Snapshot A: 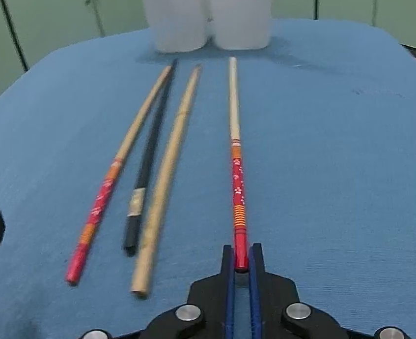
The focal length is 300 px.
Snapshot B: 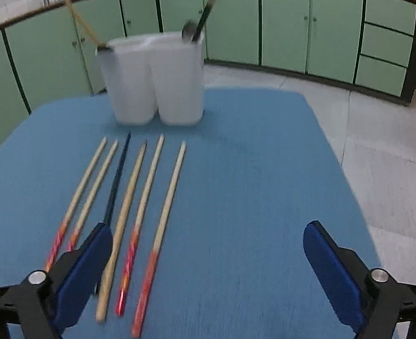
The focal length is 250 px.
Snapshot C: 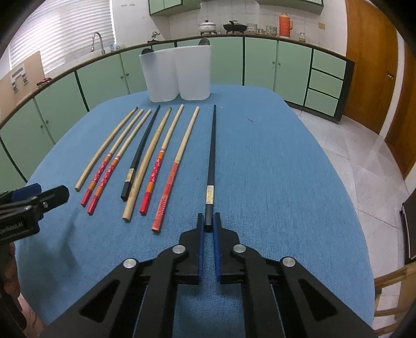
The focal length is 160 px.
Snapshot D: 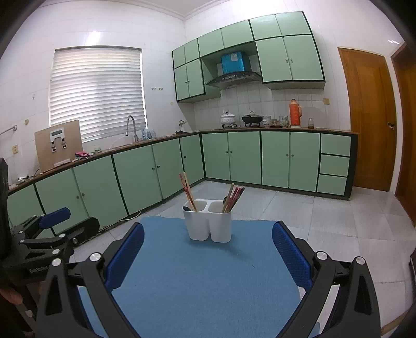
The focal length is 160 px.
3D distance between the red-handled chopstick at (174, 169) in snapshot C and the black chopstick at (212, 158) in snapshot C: 42 mm
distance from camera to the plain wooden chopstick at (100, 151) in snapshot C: 204 mm
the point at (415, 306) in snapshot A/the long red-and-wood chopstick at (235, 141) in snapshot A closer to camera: the point at (415, 306) in snapshot A
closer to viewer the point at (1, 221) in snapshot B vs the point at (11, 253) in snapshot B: the point at (11, 253) in snapshot B
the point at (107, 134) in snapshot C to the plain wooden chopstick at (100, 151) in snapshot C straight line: 64 mm
